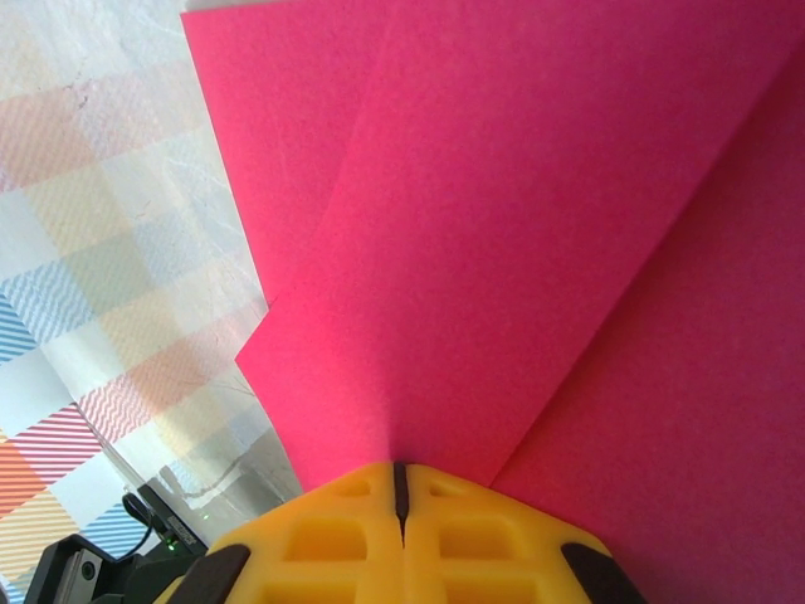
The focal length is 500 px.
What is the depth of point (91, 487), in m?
0.664
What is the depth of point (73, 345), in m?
0.344
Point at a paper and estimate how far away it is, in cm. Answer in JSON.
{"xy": [532, 145], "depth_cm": 4.4}
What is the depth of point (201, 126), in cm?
8.2
